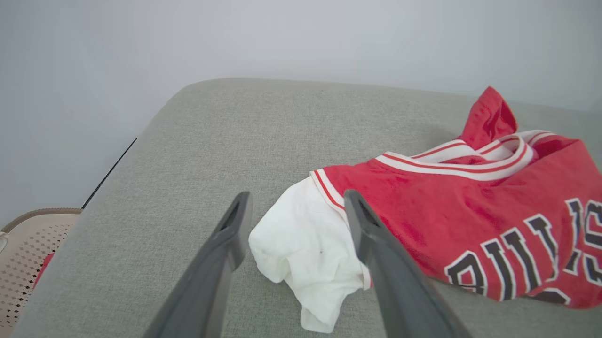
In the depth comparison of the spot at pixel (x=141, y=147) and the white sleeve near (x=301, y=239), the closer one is the white sleeve near (x=301, y=239).
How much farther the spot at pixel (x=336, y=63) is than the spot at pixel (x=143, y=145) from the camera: 21.6 cm.
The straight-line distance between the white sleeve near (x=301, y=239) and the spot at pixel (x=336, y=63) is 46.8 cm.
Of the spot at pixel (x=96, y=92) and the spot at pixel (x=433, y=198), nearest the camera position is the spot at pixel (x=433, y=198).
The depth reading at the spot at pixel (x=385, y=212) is 20.1 cm.
